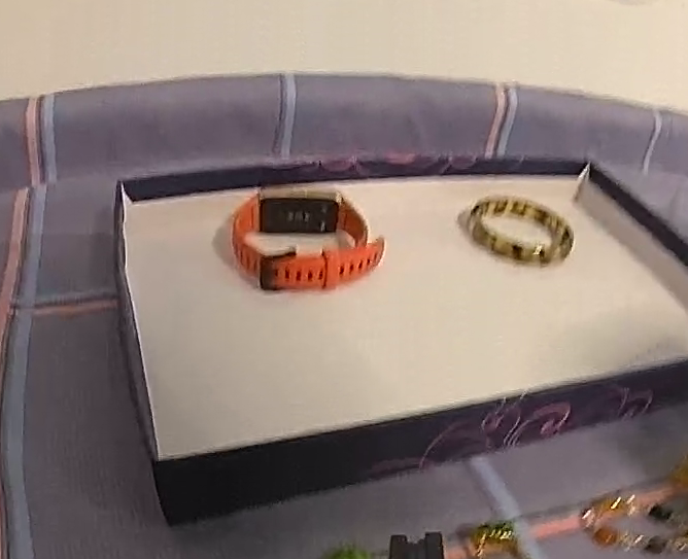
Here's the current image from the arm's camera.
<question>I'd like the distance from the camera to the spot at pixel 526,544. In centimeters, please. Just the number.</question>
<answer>19</answer>
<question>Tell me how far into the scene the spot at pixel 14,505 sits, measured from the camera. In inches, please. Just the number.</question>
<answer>7</answer>
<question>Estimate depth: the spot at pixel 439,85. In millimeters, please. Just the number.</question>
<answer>456</answer>
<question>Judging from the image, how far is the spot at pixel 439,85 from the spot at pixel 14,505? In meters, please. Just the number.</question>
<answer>0.39</answer>
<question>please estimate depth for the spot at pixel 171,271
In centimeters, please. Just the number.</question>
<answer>29</answer>
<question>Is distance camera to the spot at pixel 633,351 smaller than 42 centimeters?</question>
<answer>yes</answer>
